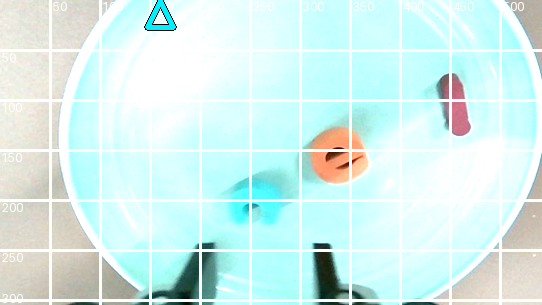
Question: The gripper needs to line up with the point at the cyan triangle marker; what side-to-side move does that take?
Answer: 0.036 m to the left

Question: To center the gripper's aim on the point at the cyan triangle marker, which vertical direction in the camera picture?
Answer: Up

